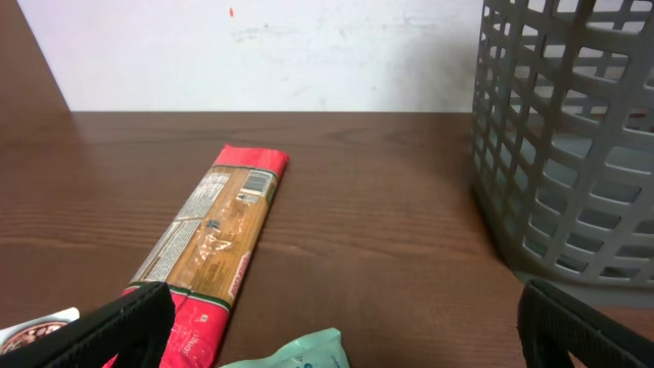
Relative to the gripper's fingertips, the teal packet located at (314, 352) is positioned 9 mm left, 116 mm down and 71 mm forward.
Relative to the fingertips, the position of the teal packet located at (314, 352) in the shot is lower.
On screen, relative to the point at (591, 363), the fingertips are higher.
